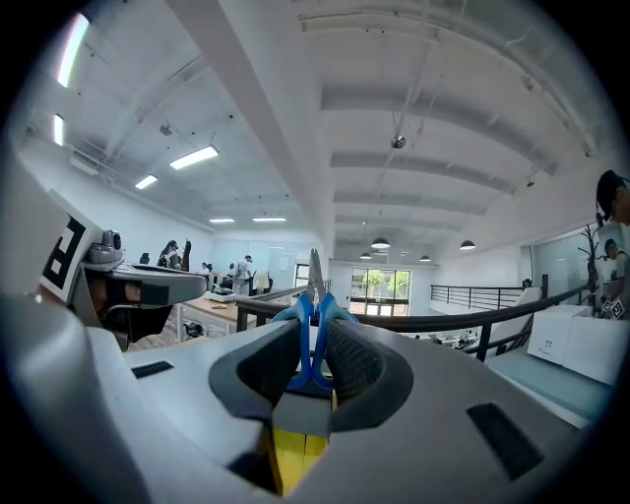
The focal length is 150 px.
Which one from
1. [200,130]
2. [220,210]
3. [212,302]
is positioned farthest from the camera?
[220,210]

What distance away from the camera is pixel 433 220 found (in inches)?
174.43

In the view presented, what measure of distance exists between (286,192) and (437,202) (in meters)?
4.78

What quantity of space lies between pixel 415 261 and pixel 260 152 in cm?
694.2

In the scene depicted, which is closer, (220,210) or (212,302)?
(212,302)

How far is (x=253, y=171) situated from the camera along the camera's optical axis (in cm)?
348.2

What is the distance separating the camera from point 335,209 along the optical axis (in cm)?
499.2

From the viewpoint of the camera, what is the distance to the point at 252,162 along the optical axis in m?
3.14

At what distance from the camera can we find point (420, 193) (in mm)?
3606

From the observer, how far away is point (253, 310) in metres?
0.76

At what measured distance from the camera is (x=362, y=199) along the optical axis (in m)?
4.21

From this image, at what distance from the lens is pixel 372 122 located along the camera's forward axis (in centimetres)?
196.5

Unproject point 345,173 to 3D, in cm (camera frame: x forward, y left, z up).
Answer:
(339.9, -74.0, 185.2)

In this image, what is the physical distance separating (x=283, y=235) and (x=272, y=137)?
4.96 m

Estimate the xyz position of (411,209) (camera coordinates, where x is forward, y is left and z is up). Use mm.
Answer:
(4136, -3071, 1252)

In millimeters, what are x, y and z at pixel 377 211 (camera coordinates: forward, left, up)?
(4630, -2073, 1245)

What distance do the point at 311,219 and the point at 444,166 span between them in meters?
3.31

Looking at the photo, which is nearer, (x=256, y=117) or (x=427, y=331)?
(x=427, y=331)

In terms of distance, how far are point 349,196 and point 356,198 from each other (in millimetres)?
218

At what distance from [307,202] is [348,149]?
5.801 ft

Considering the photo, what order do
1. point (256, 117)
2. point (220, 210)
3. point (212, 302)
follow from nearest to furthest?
1. point (256, 117)
2. point (212, 302)
3. point (220, 210)

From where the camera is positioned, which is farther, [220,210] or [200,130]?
[220,210]

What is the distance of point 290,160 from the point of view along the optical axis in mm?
1189
